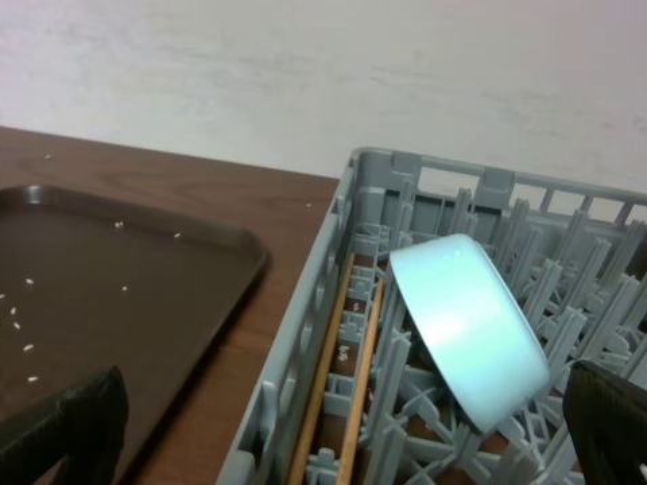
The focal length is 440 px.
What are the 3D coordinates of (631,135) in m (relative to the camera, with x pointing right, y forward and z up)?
(0.392, 0.534, 0.136)

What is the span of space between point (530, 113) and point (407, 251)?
0.395 metres

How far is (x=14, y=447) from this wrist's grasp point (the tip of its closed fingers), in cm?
5.7

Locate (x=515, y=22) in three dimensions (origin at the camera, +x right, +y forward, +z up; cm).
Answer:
(22.3, 49.2, 25.5)

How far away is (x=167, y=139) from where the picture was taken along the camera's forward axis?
0.629 m

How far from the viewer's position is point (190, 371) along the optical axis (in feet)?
0.980

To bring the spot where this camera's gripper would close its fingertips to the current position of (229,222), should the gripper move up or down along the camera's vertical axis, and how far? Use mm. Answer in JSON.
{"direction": "up", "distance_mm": 56}

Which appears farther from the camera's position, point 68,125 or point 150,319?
point 68,125

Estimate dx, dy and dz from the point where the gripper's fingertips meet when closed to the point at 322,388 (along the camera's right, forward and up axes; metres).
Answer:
(-0.004, 0.187, -0.060)

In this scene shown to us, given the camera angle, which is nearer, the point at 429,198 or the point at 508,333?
the point at 508,333

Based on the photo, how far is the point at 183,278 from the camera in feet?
1.278

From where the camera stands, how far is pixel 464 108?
0.548 meters

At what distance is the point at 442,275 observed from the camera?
228mm

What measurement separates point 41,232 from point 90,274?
0.093 m

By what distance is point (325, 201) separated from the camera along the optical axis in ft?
1.823

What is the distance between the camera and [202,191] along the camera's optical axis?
1.779ft

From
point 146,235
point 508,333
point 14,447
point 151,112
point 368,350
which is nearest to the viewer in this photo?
point 14,447

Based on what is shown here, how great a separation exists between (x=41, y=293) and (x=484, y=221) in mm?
409

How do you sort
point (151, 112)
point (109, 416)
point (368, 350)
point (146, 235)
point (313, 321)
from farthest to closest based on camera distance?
point (151, 112) > point (146, 235) > point (368, 350) > point (313, 321) > point (109, 416)

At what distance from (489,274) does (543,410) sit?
5.08 inches

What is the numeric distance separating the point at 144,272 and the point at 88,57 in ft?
1.205

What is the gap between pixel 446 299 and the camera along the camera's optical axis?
220mm

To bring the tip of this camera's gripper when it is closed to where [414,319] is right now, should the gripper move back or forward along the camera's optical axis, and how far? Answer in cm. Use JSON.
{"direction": "forward", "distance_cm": 12.2}

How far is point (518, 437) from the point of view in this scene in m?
0.265

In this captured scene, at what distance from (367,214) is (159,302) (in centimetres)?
22.4

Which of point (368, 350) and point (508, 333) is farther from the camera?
point (368, 350)

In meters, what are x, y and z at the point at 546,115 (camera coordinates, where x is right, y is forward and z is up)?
(0.282, 0.537, 0.161)
